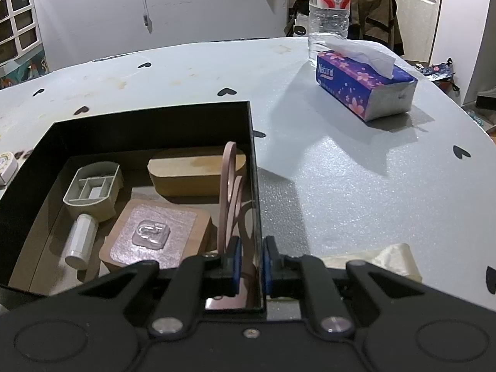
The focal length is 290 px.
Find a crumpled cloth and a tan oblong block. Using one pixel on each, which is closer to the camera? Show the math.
Crumpled cloth: pixel (383, 258), depth ≈ 18.7 cm
Tan oblong block: pixel (186, 174), depth ≈ 23.5 cm
Compare the depths: 18.7 < 23.5
Closer to the camera: crumpled cloth
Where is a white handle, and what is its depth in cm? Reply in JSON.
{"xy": [81, 241], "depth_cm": 18.9}
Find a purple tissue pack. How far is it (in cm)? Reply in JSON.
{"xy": [363, 85], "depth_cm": 30.8}
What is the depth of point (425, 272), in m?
0.184
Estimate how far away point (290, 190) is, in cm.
25.4
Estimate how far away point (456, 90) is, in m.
1.361
